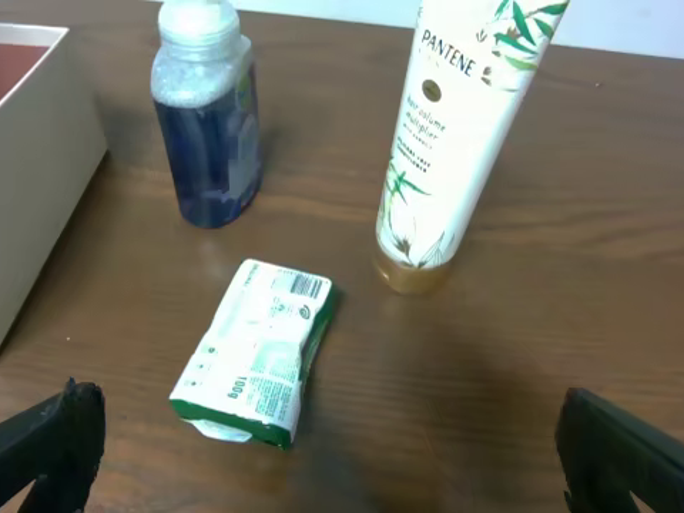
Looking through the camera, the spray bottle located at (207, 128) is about 247 mm away.
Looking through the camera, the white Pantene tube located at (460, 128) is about 192 mm away.
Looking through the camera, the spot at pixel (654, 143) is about 413 mm away.
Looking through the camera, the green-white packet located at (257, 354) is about 208 mm away.
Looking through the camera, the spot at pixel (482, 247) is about 310 mm away.
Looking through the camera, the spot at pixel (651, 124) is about 436 mm away.
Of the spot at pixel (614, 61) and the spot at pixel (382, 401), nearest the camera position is the spot at pixel (382, 401).
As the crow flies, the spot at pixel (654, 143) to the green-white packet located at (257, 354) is 403 mm.
